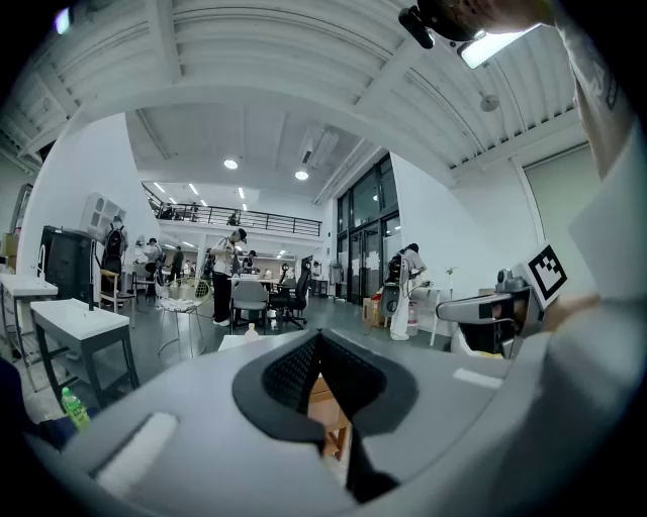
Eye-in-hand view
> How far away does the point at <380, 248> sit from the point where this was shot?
around 409.0 cm
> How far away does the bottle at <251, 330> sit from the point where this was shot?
around 72.6 cm
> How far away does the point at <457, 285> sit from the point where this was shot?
around 187.2 cm
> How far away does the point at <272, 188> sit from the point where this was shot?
around 656.9 cm
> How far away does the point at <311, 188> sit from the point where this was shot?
around 699.8 cm
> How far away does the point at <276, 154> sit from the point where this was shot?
around 511.7 cm
